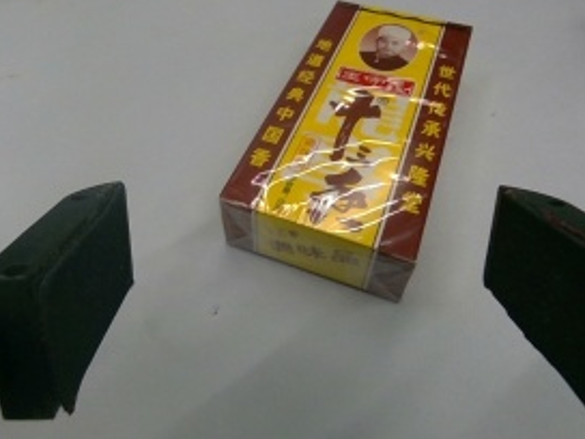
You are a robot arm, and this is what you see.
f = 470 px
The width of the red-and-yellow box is 0.055 m.
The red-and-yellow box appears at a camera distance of 0.136 m.
